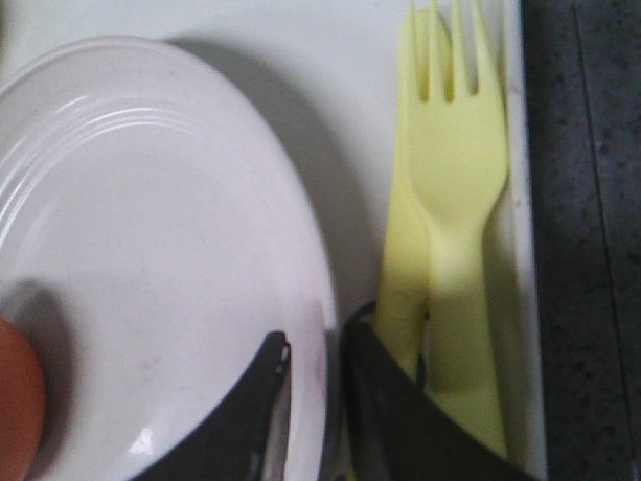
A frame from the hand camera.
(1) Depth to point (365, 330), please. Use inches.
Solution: From the lens, point (365, 330) is about 4.4 inches away.
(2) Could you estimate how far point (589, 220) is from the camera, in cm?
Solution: The range from the camera to point (589, 220) is 11.8 centimetres.
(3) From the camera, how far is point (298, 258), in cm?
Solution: Relative to the camera, point (298, 258) sits at a depth of 13.8 centimetres.
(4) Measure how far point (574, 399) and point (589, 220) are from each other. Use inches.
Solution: Between point (574, 399) and point (589, 220), the distance is 1.6 inches.
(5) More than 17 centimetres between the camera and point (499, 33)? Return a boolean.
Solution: False
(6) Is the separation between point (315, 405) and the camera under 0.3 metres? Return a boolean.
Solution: True
